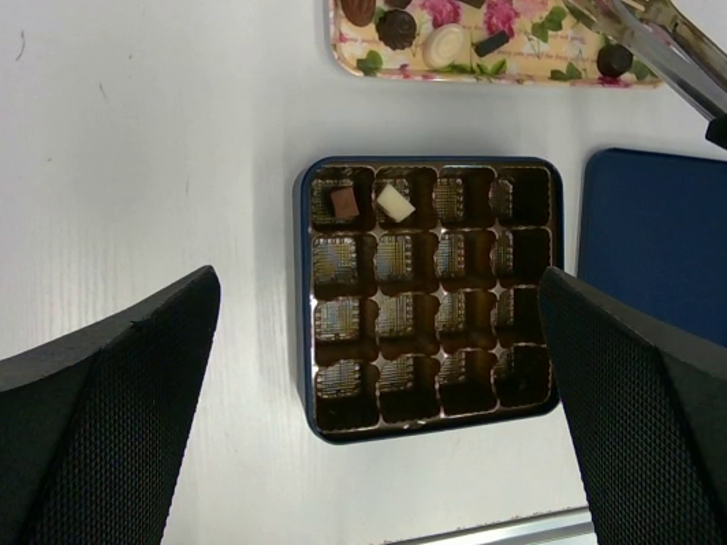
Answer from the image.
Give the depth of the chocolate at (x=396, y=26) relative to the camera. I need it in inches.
15.4 in
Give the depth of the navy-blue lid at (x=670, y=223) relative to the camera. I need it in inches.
18.5 in
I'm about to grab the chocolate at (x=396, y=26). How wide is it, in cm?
2.7 cm
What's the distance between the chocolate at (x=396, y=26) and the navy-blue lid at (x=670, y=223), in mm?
293 mm
